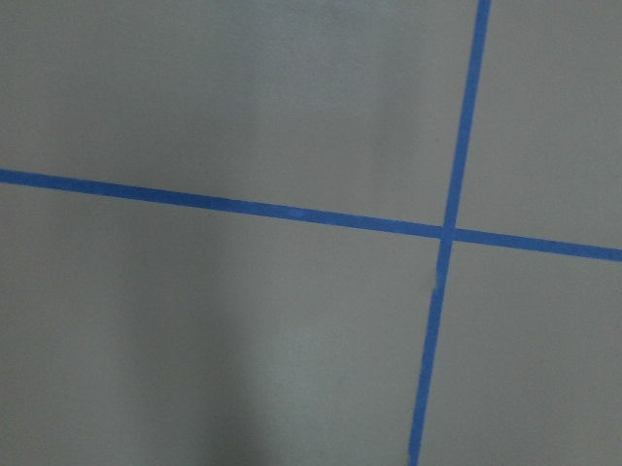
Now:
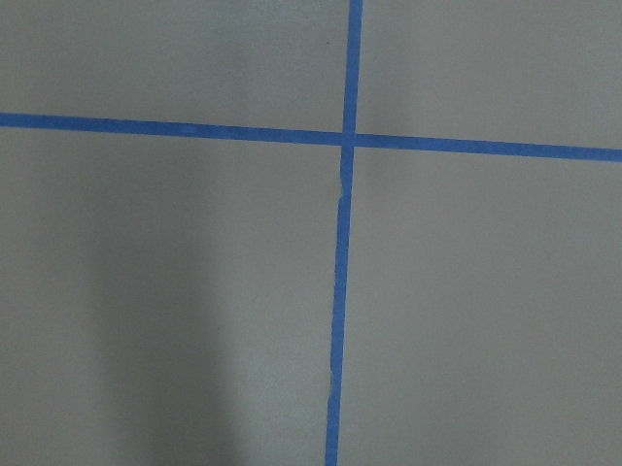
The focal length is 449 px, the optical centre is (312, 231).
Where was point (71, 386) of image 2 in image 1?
[159, 450]
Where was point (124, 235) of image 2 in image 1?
[226, 309]
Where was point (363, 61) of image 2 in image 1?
[469, 161]
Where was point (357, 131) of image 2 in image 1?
[457, 226]
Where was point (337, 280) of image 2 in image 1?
[424, 367]
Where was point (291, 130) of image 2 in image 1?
[394, 221]
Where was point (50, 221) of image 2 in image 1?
[156, 291]
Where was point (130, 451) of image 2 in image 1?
out of view
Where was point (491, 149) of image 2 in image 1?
[582, 253]
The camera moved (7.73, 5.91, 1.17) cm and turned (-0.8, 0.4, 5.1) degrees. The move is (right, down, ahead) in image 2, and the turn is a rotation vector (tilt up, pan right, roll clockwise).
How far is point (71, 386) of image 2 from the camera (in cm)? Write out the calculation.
Same point in image 1: (159, 450)
Lens distortion: small
With the camera's turn undone = (159, 450) rotated by (0.8, -0.4, -5.1) degrees = (176, 456)
Shift in x = 176 - 71 = 105 px
Pixels from centre = 176 - 312 = -136 px
Depth = (focal length × move right - pixels from centre × move ahead) / shift = (449 × 7.73 - (-136) × 1.17) / 105 = (3470.77 - (-159.12)) / 105 = 3629.89 / 105 = 34.6 cm
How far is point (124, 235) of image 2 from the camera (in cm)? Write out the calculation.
Same point in image 1: (226, 309)
Lens distortion: small
With the camera's turn undone = (226, 309) rotated by (0.8, -0.4, -5.1) degrees = (230, 310)
Shift in x = 230 - 124 = 106 px
Pixels from centre = 230 - 312 = -82 px
Depth = (focal length × move right - pixels from centre × move ahead) / shift = (449 × 7.73 - (-82) × 1.17) / 106 = (3470.77 - (-95.94)) / 106 = 3566.71 / 106 = 33.6 cm
